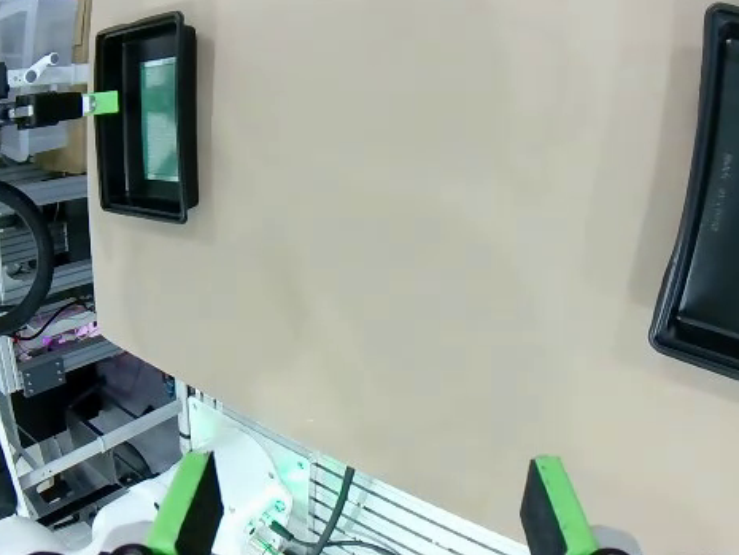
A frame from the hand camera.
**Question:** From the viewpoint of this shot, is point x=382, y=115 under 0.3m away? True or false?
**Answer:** false

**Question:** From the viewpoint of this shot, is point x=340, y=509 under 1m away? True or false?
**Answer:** true

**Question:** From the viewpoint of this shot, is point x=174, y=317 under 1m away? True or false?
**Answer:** true

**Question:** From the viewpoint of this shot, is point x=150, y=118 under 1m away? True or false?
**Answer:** true

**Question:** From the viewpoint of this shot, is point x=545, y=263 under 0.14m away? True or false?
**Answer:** false

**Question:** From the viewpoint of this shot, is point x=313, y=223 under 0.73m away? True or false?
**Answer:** true

